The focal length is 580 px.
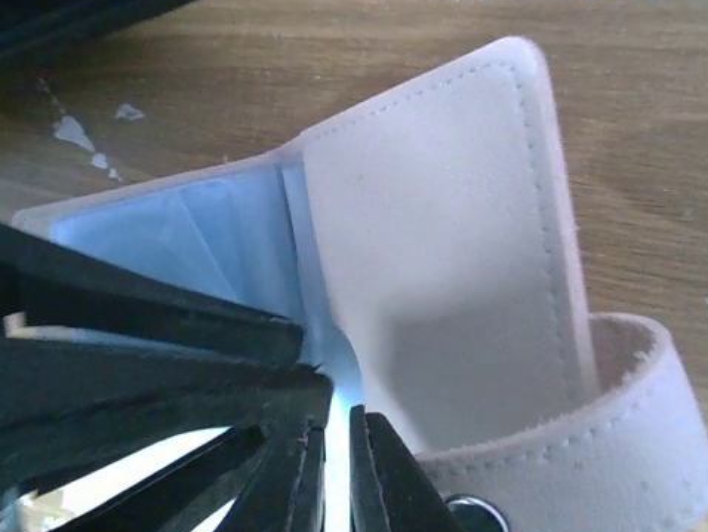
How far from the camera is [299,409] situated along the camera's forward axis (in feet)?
0.38

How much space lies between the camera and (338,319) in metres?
0.12

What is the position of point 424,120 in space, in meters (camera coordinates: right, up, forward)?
(0.012, 0.024, 0.096)

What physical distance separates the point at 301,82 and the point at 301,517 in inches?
4.20

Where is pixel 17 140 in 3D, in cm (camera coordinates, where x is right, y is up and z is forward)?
(-9.8, 3.7, 16.3)

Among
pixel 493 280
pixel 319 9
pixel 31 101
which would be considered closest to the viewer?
pixel 493 280

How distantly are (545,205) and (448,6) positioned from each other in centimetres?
7.0

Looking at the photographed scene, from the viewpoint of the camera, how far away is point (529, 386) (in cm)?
9.0

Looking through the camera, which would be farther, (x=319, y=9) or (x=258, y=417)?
(x=319, y=9)

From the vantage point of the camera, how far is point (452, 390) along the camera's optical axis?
10.0cm

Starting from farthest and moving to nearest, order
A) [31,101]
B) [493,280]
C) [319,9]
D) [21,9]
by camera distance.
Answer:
[31,101]
[319,9]
[21,9]
[493,280]

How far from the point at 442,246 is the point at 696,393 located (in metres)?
0.08

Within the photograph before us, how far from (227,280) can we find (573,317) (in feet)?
0.28

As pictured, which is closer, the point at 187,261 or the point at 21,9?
the point at 21,9

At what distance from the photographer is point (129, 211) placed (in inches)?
5.78

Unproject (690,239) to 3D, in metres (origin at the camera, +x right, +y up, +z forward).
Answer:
(0.073, 0.006, 0.127)

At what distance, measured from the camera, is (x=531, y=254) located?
8.8 centimetres

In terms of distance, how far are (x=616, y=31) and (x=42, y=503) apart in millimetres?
201

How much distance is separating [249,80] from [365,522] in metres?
0.11

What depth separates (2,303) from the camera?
103 millimetres

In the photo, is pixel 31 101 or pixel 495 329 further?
pixel 31 101

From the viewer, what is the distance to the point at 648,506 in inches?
3.06

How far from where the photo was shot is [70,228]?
0.15 metres
